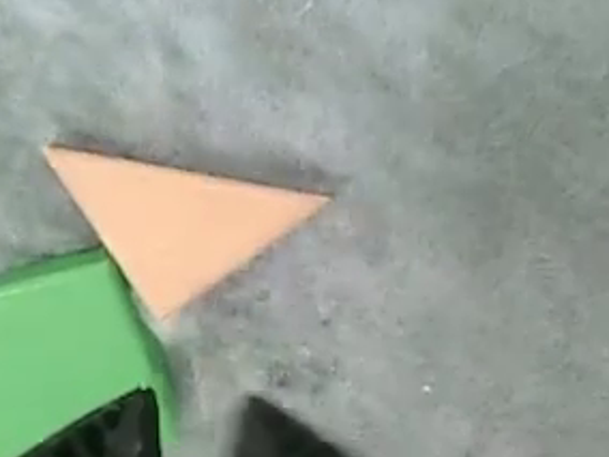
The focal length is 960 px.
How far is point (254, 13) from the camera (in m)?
0.153
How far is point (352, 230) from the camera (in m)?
0.167
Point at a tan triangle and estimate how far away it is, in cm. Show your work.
Location: (179, 222)
Endpoints: (160, 319), (187, 169)
Size in pixels = √((187 − 160)² + (319 − 169)²) = 152 px
True size ≈ 2.7 cm
Depth = focal length × true size ÷ size in pixels = 960 × 2.7 ÷ 152 = 17.1 cm
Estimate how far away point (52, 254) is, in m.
0.169
